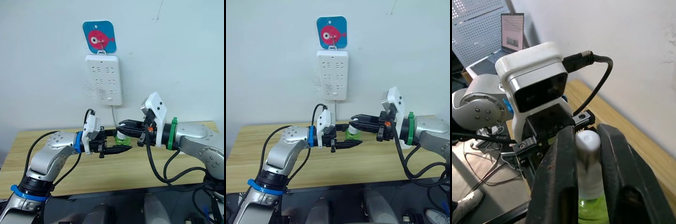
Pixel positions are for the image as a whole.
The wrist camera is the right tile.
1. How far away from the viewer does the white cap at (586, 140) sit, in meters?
0.089 meters or so.
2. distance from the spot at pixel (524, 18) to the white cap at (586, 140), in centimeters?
It's about 96.3 centimeters.
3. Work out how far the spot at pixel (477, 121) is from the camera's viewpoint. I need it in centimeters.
Estimated at 24.3 centimeters.
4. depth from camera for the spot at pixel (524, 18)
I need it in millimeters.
901 millimeters, roughly.
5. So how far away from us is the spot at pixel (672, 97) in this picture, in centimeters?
That's 29.9 centimeters.
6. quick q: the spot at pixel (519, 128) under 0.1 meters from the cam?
No.
